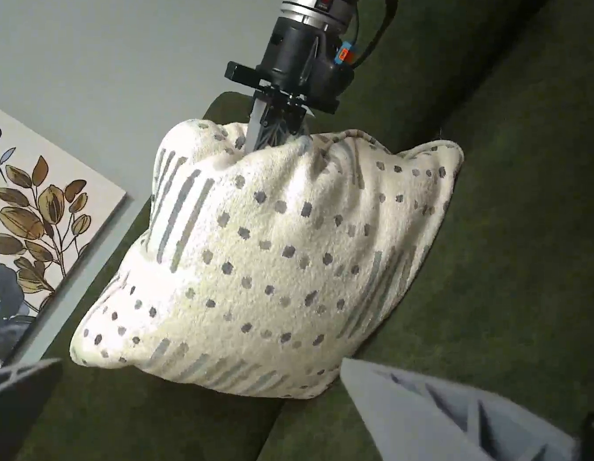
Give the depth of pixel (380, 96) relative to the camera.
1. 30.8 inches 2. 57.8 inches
1.

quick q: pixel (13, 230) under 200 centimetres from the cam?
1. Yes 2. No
1.

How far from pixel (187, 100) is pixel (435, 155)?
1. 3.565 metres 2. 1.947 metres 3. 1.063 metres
3.

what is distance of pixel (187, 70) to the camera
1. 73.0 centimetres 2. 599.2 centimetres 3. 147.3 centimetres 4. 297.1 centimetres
3.

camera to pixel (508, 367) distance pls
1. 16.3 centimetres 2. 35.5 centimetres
2.

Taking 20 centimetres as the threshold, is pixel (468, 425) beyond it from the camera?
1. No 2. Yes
1.

